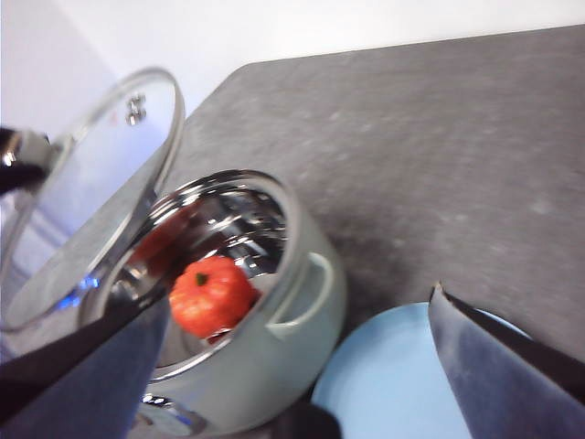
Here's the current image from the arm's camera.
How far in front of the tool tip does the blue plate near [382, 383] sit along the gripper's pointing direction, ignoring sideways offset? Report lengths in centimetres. Roughly 17.1 centimetres ahead of the tips.
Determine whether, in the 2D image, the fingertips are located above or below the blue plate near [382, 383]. The fingertips appear above the blue plate near [382, 383] in the 2D image.
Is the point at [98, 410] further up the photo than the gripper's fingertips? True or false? False.
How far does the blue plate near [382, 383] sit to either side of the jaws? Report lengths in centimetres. It's 7.3 centimetres right.
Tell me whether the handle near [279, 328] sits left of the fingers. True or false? True
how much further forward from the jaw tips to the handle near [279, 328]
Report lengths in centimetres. The handle near [279, 328]: 14.0 centimetres.
